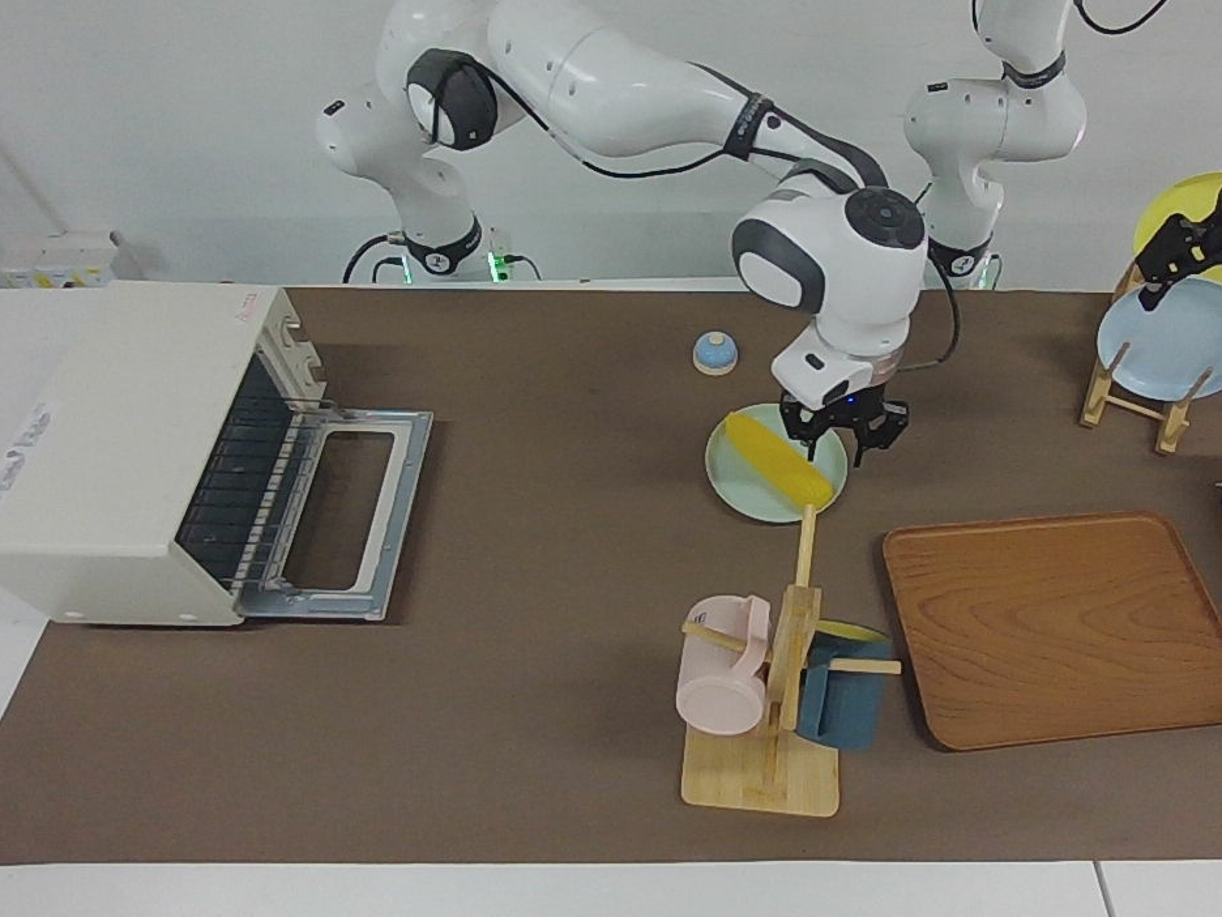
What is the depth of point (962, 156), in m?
1.145
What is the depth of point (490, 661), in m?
0.898
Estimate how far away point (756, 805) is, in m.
0.808
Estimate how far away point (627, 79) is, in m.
0.739
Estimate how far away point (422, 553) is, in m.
0.973
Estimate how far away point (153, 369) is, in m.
0.868
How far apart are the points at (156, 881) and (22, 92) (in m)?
1.594
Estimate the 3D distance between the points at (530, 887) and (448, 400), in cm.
62.2
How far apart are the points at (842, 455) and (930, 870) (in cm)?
49.2
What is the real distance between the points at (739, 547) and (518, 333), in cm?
47.5
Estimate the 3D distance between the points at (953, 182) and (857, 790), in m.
0.858
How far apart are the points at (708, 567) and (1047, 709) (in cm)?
40.5
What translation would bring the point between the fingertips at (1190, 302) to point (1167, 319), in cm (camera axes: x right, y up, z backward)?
13.7, 2.6, -27.0
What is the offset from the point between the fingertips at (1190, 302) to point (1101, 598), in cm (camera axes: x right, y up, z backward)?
-0.1, -32.0, -16.8
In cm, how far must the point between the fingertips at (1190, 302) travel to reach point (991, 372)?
37.9
